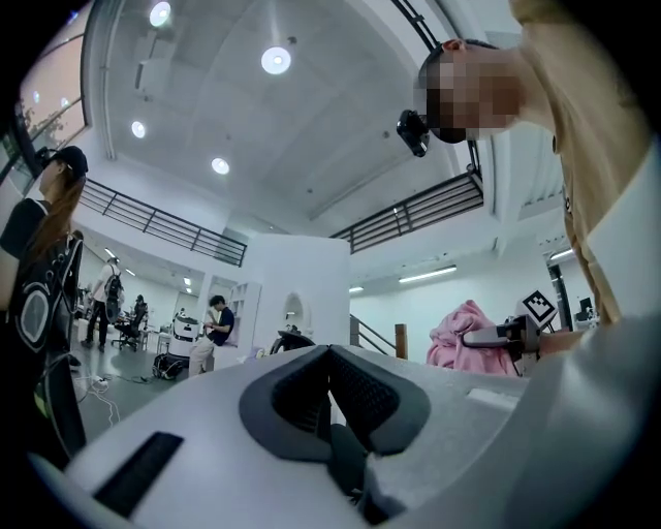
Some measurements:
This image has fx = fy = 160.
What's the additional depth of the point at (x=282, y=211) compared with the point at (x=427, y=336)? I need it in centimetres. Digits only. 369
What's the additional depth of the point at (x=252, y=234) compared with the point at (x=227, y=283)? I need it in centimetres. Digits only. 257
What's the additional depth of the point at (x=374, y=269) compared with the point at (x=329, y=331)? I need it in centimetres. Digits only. 216
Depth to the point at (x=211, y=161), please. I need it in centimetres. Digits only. 416
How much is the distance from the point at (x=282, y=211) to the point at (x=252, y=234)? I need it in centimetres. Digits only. 207
